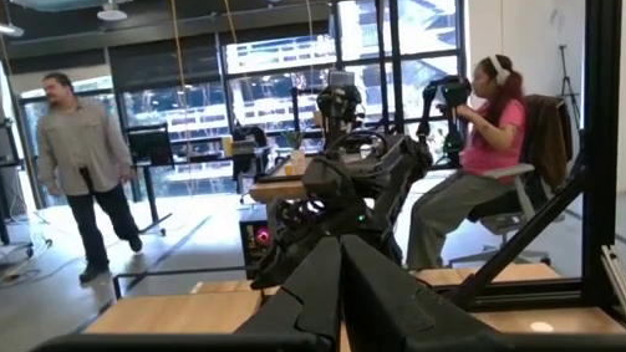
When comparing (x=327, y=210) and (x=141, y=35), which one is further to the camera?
(x=141, y=35)

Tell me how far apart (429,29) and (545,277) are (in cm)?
405.7

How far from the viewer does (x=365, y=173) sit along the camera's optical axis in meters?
0.650

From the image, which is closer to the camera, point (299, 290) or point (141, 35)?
point (299, 290)

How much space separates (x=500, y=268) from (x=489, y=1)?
4.055 meters

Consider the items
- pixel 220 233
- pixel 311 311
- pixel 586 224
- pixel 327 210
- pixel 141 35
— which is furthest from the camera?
pixel 141 35

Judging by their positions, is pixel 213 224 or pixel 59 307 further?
pixel 213 224

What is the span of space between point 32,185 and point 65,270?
5.147ft

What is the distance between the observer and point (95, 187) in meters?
3.011

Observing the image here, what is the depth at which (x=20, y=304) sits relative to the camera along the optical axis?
274.7 centimetres

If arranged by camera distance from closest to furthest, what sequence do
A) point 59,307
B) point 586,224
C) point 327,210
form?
point 327,210 < point 586,224 < point 59,307

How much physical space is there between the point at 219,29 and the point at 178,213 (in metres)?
2.059

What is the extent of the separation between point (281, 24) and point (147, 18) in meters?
1.468

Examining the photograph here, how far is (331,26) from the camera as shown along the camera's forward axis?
14.116ft

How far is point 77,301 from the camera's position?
2.708 meters

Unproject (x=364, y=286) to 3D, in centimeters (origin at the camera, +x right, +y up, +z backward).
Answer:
(1.0, -2.2, -7.9)

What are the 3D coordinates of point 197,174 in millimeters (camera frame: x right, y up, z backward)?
(-1273, 13, -4381)

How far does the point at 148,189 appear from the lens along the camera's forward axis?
4.192 m

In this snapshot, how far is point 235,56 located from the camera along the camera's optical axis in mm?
4365

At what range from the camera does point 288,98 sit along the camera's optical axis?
4.376m

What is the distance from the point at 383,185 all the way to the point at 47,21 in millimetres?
5082

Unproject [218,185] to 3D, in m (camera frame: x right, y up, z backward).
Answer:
(-1.042, -0.110, -4.393)

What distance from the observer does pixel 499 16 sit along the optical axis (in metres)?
4.003
